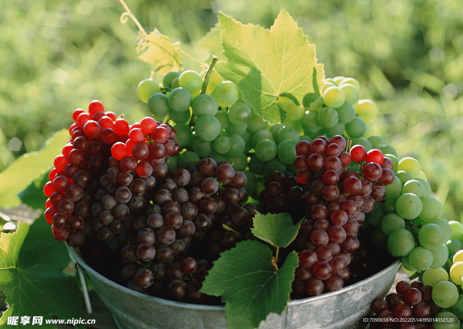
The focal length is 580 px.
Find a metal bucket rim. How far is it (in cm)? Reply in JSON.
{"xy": [220, 308], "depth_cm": 40.7}
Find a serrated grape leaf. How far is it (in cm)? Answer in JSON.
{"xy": [268, 63], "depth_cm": 52.6}
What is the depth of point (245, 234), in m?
0.466
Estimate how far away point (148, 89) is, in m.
0.540
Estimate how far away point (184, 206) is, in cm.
46.3
